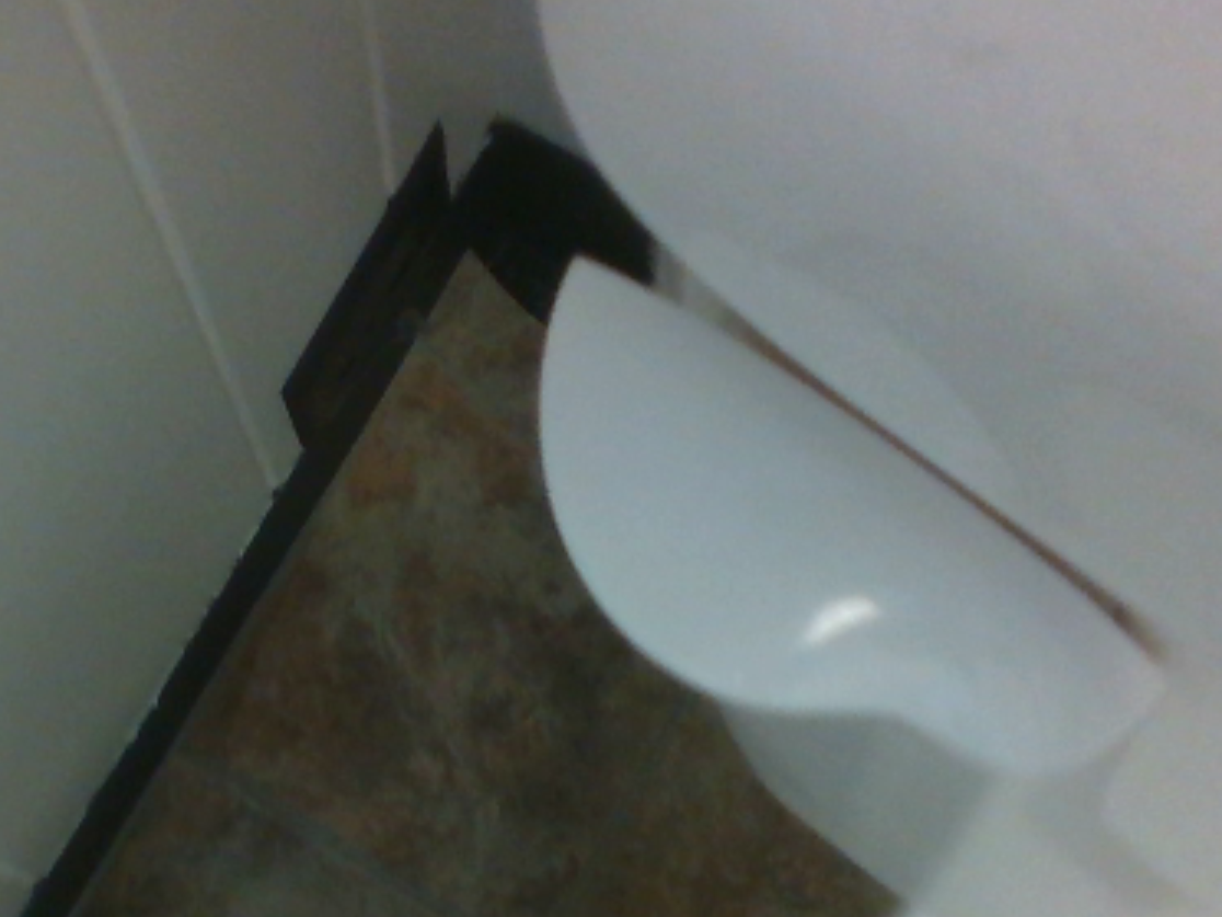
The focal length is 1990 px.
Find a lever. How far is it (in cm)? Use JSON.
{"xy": [809, 543], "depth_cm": 19.5}
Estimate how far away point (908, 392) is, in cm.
18.0
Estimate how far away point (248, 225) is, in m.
0.569
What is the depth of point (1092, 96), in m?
0.141
